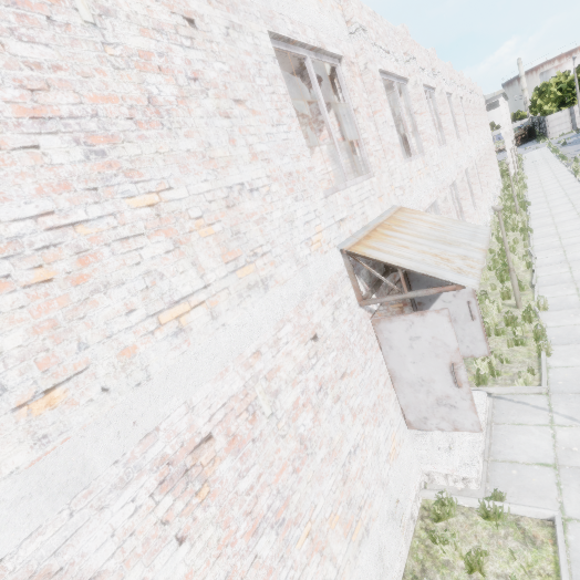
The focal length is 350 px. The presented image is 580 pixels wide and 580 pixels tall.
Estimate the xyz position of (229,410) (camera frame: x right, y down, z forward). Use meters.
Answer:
(-0.53, 1.05, 3.03)

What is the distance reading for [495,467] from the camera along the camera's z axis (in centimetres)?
612

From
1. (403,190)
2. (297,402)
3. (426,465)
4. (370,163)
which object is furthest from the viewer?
(403,190)

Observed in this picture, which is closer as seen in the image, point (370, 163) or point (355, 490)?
point (355, 490)

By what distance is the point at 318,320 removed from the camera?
14.5 feet

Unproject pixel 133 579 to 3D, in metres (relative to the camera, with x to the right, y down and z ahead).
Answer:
(-0.99, 1.84, 2.15)

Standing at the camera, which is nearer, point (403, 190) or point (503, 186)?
point (403, 190)

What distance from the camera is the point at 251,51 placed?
14.2ft

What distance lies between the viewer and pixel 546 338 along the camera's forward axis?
8.35 m

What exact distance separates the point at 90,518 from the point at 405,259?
4.46 metres

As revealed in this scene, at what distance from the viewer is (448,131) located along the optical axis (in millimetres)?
14687

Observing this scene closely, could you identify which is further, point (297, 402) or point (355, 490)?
point (355, 490)

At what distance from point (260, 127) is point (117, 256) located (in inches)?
98.6

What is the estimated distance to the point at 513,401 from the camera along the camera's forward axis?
7.48 m

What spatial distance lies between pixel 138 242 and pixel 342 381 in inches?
122

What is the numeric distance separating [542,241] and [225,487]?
59.3ft

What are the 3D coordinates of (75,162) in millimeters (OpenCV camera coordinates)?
(-1426, -844, 2409)

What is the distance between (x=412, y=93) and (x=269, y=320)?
10.3 m

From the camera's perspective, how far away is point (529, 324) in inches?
395

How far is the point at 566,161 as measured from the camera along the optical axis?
3334 cm

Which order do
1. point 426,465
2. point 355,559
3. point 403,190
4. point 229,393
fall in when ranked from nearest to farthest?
1. point 229,393
2. point 355,559
3. point 426,465
4. point 403,190

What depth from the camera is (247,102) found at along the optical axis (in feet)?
13.4

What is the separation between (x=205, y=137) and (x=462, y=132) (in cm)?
1877
